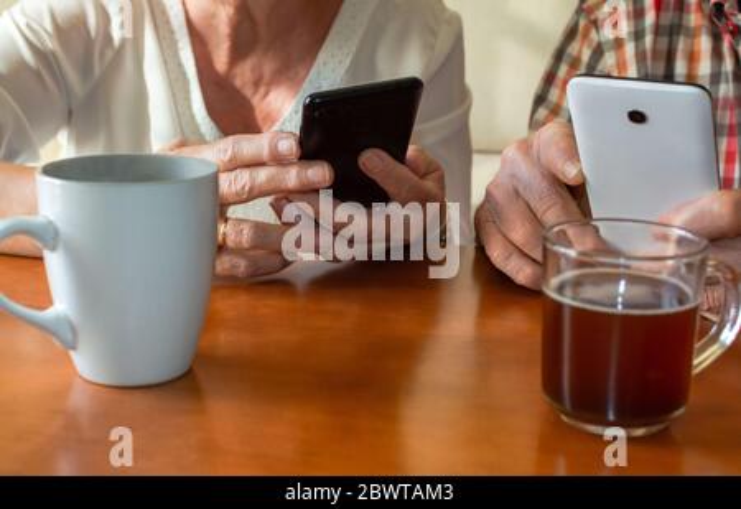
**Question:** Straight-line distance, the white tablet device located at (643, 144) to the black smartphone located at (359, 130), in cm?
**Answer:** About 21.7 cm.

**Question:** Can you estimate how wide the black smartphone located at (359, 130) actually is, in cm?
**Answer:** I'd put it at 8.5 cm.

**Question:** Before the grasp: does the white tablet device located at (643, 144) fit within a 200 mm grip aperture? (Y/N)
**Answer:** Y

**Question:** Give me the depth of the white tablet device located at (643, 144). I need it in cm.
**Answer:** About 107.3 cm.

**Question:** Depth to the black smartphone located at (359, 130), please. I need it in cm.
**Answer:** Around 114.0 cm.

